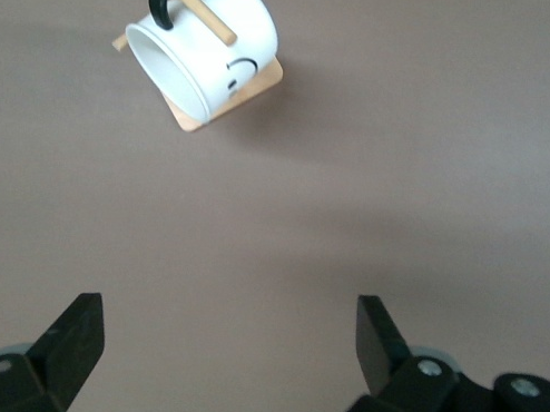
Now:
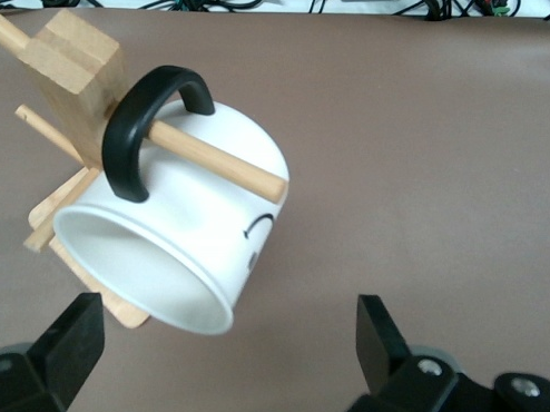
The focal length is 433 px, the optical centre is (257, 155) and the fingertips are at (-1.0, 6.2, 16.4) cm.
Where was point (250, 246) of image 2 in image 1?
[230, 74]
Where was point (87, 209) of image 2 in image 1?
[139, 28]
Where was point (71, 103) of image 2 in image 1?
out of view
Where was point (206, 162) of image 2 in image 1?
[199, 14]
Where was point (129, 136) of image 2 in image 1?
out of view
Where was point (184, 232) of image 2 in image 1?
[188, 54]
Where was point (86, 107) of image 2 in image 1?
out of view
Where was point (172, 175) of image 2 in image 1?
[189, 18]
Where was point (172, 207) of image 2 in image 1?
[184, 37]
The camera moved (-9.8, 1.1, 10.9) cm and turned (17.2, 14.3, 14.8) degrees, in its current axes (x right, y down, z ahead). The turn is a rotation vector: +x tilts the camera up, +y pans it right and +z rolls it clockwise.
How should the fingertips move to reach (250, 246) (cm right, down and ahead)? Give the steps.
Same point in image 1: (230, 74)
Lens distortion: small
Corrected for the turn = (230, 74) rotated by (-17.2, -14.3, -14.8) degrees = (115, 228)
Parallax in x = 115 − 250 = -135 px
Pixels from centre = 115 − 257 = -142 px
Depth = (focal length × move right − pixels from centre × move ahead) ÷ parallax = (433 × (-9.8) − (-142) × 10.9) ÷ (-135) = (-4243.4 − (-1547.8)) ÷ (-135) = -2695.6 ÷ (-135) = 20.0 cm
Right of the camera = (x − centre x) × depth ÷ focal length = (250 − 257) × 20.0 ÷ 433 = -0.3 cm
Down from the camera = (y − centre y) × depth ÷ focal length = (246 − 155) × 20.0 ÷ 433 = 4.2 cm
From the fingertips = (right, down, depth) − fingertips = (-0.3, 4.2, 20.0) − (-1.0, 6.2, 16.4) = (0.7, -2.0, 3.6) cm
Between the fingers? no
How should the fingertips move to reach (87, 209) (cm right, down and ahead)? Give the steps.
Same point in image 1: (139, 28)
Lens distortion: small
Corrected for the turn = (139, 28) rotated by (-17.2, -14.3, -14.8) degrees = (3, 206)
Parallax in x = 3 − 87 = -84 px
Pixels from centre = 3 − 257 = -254 px
Depth = (focal length × move right − pixels from centre × move ahead) ÷ parallax = (433 × (-9.8) − (-254) × 10.9) ÷ (-84) = (-4243.4 − (-2768.6)) ÷ (-84) = -1474.8 ÷ (-84) = 17.6 cm
Right of the camera = (x − centre x) × depth ÷ focal length = (87 − 257) × 17.6 ÷ 433 = -6.9 cm
Down from the camera = (y − centre y) × depth ÷ focal length = (209 − 155) × 17.6 ÷ 433 = 2.2 cm
From the fingertips = (right, down, depth) − fingertips = (-6.9, 2.2, 17.6) − (-1.0, 6.2, 16.4) = (-5.9, -4.0, 1.2) cm
Between the fingers? no
